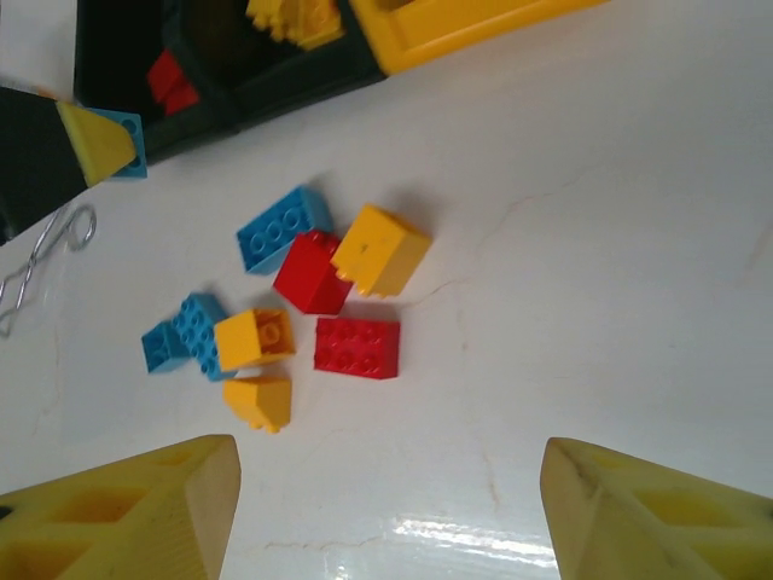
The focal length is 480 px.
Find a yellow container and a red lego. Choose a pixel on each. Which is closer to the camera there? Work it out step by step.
Yellow container: at (408, 33), depth: about 23.9 cm
Red lego: at (353, 347), depth: about 26.8 cm
Comparison: 23.9 < 26.8
Closer: yellow container
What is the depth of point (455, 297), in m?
0.256
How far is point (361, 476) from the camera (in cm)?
28.1
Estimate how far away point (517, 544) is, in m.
0.229
